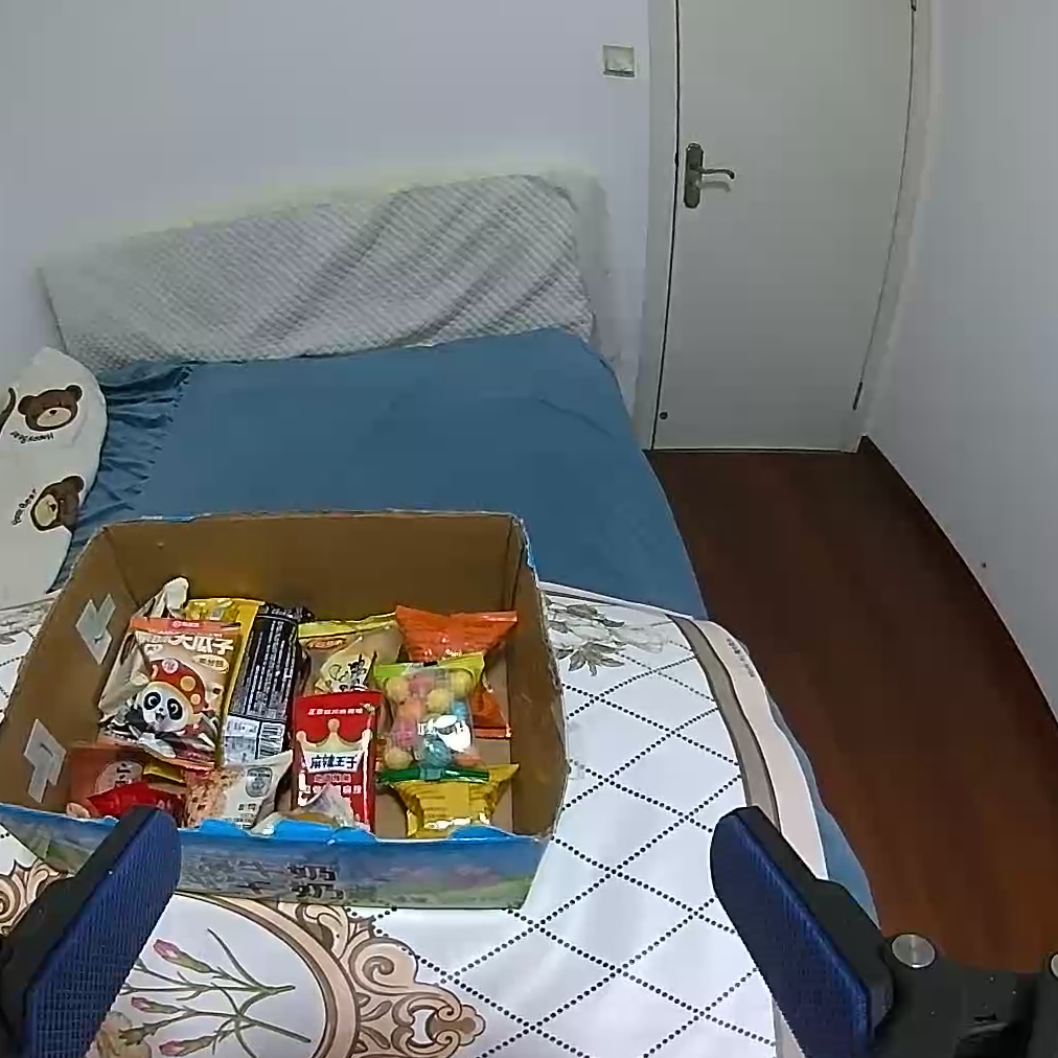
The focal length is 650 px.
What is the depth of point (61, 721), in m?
0.40
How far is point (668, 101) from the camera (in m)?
1.15
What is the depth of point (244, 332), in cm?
153.0
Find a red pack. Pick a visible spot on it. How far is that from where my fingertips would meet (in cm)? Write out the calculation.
Where the fingertips would meet: pixel (448, 800), depth ≈ 12.9 cm
Red pack: pixel (335, 754), depth ≈ 39.9 cm
Forward = object depth - fingertip depth = 39.9 - 12.9 = 27.0 cm
Right of the fingertips ≈ -6.9 cm
Down from the fingertips ≈ 4.7 cm
Distance = √(forward² + right² + down²) = √(27.0² + (-6.9)² + 4.7²) = 28.3 cm
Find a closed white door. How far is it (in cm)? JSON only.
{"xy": [782, 179], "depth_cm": 126.8}
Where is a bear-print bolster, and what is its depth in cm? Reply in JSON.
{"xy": [18, 482], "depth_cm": 116.0}
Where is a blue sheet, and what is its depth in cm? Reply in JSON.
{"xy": [394, 419], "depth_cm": 131.4}
